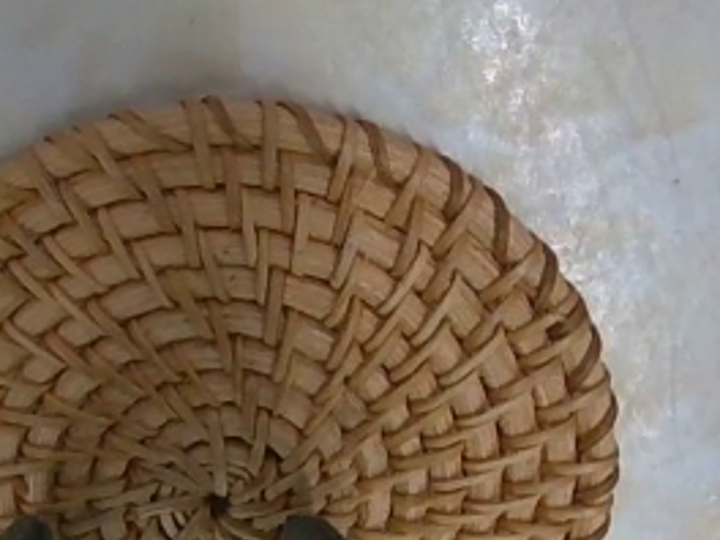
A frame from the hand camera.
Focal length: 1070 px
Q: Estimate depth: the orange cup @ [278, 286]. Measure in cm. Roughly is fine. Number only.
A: orange cup not visible
